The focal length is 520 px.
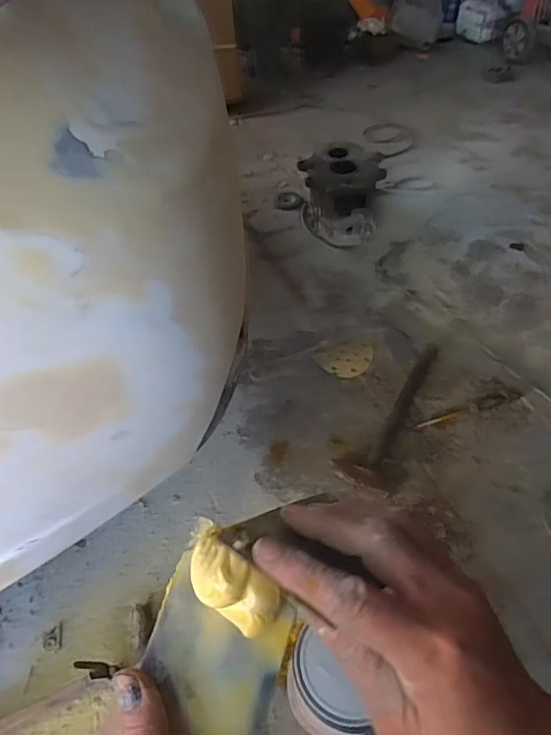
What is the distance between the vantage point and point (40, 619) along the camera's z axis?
0.860 metres

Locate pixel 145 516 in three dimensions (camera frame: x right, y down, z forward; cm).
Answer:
(-24.2, 27.8, 97.9)

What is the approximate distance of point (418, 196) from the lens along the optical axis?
1.679 m

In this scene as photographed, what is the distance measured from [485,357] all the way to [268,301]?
565 mm

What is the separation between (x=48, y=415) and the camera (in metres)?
0.400

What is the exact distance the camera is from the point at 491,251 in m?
1.448

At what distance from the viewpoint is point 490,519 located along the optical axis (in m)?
0.940

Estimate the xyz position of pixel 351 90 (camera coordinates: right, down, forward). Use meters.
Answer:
(0.306, -1.111, 2.100)

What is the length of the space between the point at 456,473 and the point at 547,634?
293 millimetres

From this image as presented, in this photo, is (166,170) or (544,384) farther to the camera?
(544,384)

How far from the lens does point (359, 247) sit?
5.128 ft

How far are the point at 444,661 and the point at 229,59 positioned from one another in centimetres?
220.6

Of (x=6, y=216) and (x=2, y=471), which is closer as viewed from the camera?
(x=6, y=216)

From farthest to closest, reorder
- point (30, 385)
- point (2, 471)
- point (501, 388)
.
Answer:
point (501, 388) → point (2, 471) → point (30, 385)

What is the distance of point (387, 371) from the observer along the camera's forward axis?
1.190 meters

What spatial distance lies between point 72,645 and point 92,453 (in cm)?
54.5

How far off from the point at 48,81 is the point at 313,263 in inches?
47.94

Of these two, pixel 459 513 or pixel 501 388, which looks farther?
pixel 501 388

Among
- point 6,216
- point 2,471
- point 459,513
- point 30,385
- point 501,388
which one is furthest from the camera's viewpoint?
point 501,388

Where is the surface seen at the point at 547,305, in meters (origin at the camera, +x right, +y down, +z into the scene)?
(0.696, -0.158, 1.342)

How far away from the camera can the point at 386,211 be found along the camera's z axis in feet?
5.469

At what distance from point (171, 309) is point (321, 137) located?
1756mm

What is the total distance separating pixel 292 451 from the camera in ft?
3.449
